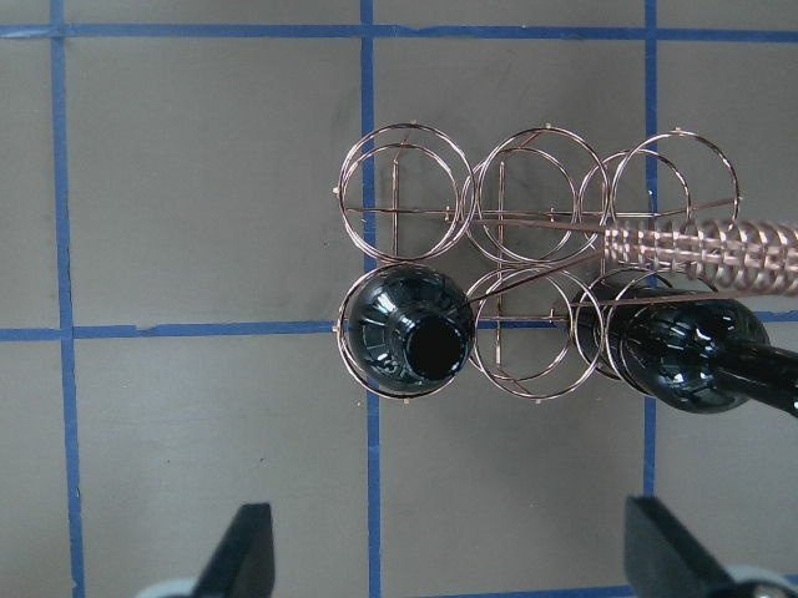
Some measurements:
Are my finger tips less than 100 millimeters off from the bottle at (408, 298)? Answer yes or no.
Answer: No.
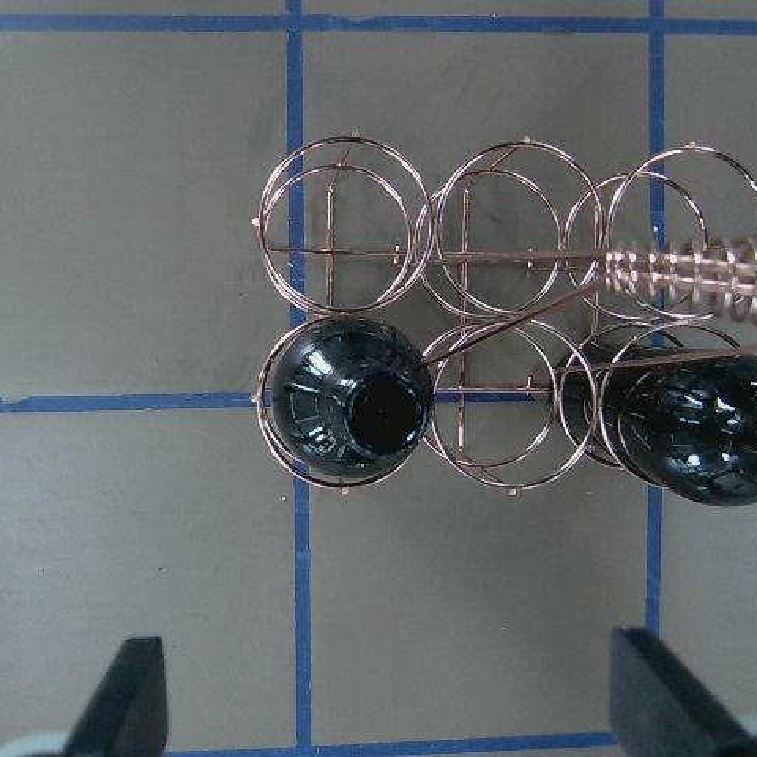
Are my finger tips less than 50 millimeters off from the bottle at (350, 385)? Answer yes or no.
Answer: No.
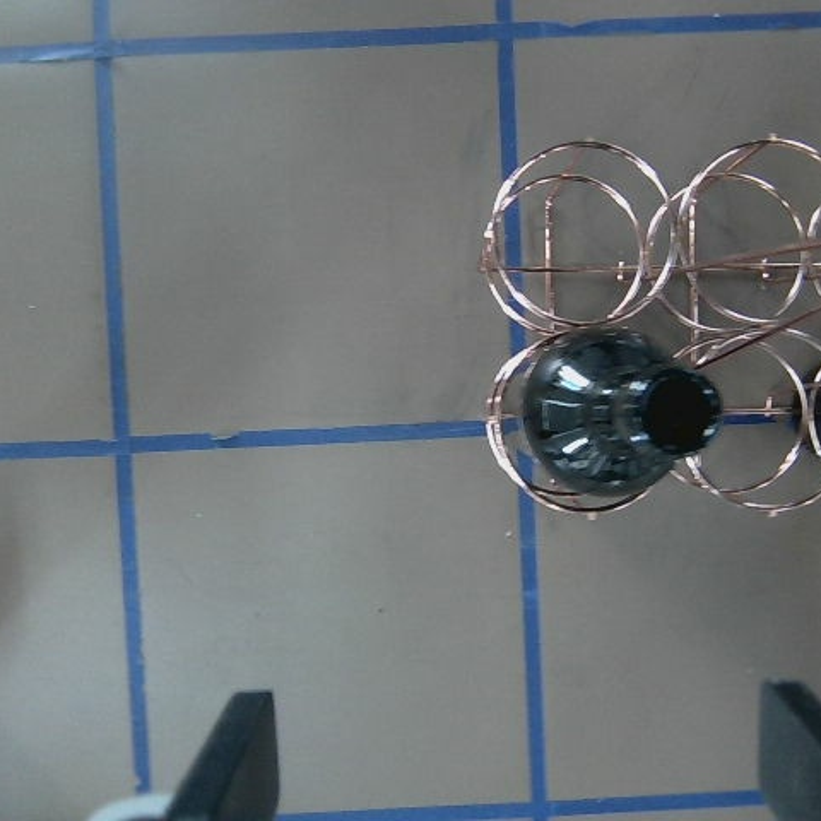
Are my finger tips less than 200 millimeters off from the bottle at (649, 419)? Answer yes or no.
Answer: Yes.
